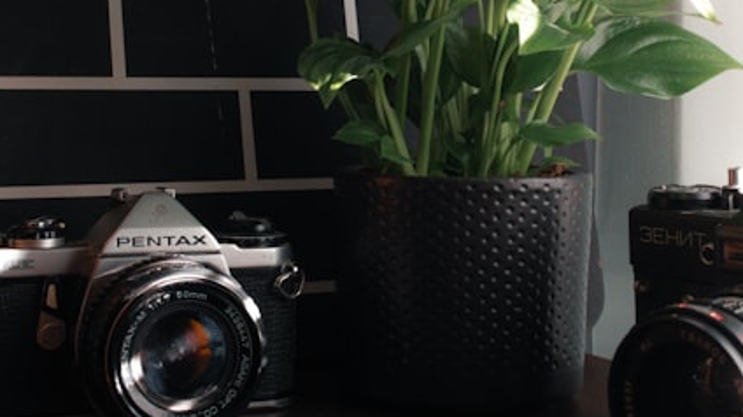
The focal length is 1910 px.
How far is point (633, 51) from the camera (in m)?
0.723
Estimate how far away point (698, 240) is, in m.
0.693
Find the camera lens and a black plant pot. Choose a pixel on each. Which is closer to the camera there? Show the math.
Camera lens: at (736, 393), depth ≈ 61.0 cm
Black plant pot: at (465, 288), depth ≈ 71.9 cm
Depths: 61.0 < 71.9
Closer to the camera: camera lens
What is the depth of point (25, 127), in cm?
80.8
